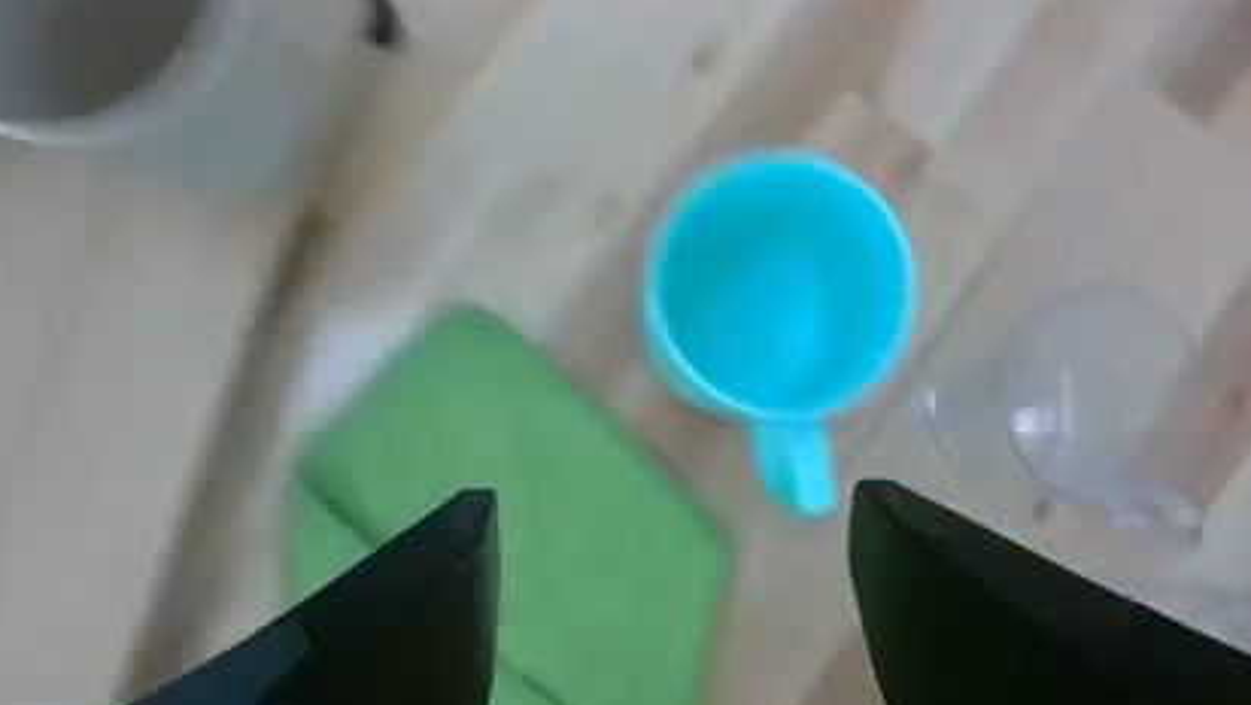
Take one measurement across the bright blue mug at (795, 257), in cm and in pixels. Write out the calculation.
Real size ~ 9.0 cm
Edge pixels: (724, 416), (837, 166)
Size in pixels = sqrt((837 - 724)**2 + (416 - 166)**2) = 274 px
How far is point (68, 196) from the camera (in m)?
0.36
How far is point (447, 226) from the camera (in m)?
0.41
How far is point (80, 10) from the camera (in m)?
0.29
